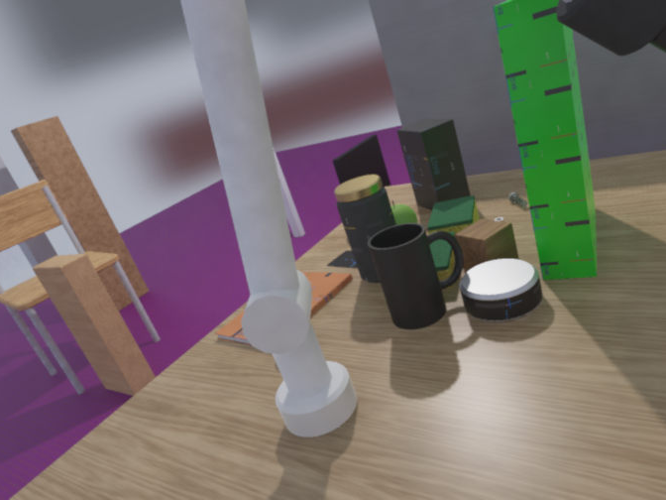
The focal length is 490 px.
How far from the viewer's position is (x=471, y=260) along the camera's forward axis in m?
0.625

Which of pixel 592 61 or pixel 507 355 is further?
pixel 592 61

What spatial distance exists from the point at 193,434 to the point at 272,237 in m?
0.254

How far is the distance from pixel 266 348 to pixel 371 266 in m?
0.287

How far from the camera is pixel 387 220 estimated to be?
657 mm

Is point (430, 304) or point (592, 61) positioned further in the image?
point (592, 61)

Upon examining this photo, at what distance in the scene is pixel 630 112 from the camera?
94.0cm

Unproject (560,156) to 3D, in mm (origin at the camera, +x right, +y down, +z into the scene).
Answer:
(231, -95, 490)

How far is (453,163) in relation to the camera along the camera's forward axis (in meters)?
0.831

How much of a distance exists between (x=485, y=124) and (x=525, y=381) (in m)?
0.809

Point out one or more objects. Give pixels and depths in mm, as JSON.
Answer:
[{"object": "box", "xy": [433, 162], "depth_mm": 819}, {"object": "jar", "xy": [364, 218], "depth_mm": 646}, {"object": "can", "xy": [500, 290], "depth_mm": 504}, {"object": "mug", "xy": [412, 274], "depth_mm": 527}]

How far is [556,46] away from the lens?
1.468ft

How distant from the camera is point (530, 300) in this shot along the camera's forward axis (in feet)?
1.648

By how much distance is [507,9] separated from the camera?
1.478ft

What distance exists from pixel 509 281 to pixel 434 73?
2.431ft

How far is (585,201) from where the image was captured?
0.500 meters

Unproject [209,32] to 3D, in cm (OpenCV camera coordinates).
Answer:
(-8.3, -14.7, 33.3)
